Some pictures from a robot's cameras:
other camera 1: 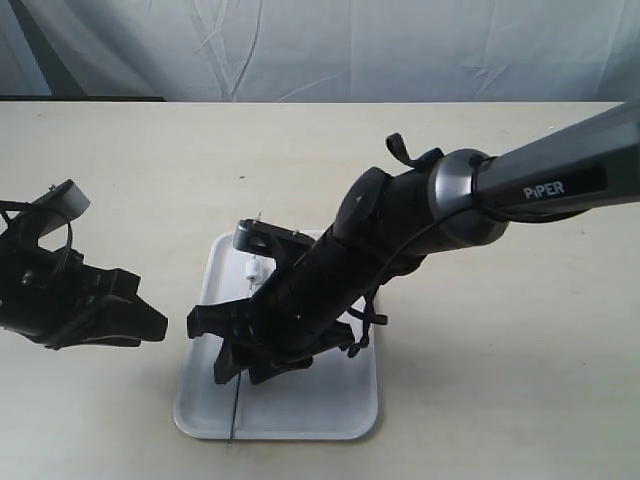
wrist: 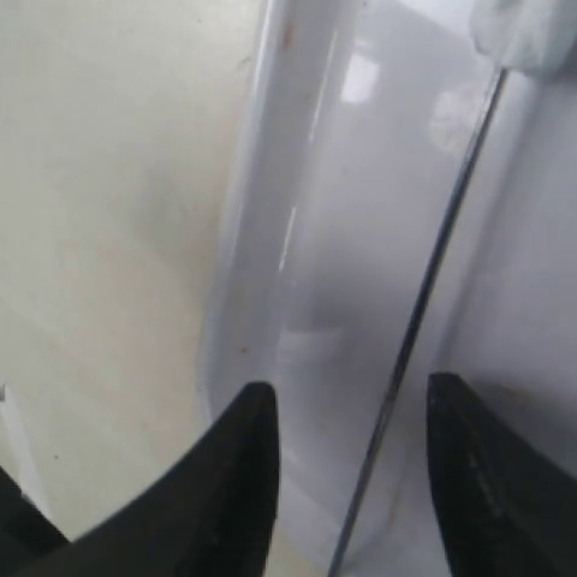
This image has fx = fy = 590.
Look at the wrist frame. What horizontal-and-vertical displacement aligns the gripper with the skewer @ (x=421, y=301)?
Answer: right 0.6 inches, up 0.8 inches
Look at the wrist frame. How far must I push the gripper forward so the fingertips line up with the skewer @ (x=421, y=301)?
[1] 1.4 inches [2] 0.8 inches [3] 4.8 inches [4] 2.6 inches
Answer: 2
